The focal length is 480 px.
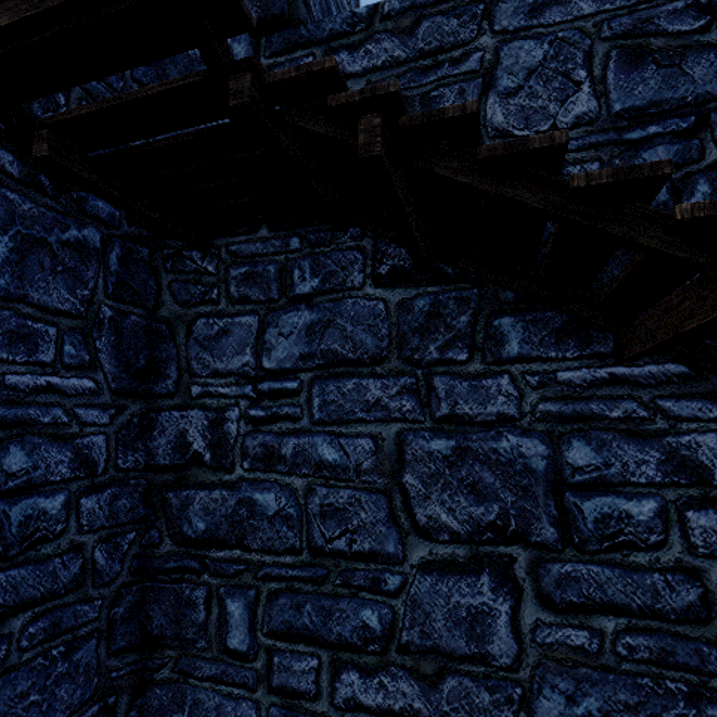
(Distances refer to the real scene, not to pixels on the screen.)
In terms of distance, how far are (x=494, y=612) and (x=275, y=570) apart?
1671mm

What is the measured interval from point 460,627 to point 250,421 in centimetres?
222

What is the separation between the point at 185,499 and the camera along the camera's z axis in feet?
13.5

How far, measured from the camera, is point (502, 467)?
347 centimetres

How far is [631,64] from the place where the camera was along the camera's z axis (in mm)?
3578

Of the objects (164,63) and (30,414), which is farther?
(164,63)

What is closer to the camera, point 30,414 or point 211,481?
point 30,414

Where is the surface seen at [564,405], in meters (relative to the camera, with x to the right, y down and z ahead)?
(1.41, 0.33, 3.42)

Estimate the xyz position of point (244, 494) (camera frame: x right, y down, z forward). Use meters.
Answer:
(-0.98, 1.16, 3.96)

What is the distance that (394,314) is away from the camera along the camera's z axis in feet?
12.5

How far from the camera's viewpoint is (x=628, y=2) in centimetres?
364

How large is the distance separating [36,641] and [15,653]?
15cm

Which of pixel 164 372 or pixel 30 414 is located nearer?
pixel 30 414

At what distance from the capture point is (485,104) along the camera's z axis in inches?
150

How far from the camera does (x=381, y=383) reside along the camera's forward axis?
377 cm

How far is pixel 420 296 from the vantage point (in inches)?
149

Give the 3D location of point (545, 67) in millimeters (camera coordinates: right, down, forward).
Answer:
(1386, -2186, 3735)

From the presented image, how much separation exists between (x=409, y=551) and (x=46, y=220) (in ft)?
12.0

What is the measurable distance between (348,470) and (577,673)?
198cm

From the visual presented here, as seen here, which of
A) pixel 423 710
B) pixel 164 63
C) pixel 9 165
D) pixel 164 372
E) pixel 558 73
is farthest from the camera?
pixel 164 63

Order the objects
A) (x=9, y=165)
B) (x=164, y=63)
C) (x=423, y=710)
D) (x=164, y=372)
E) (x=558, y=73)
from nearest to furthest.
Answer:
(x=9, y=165)
(x=423, y=710)
(x=558, y=73)
(x=164, y=372)
(x=164, y=63)

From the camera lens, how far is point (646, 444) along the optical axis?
3265 mm

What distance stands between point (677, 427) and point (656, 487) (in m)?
0.41
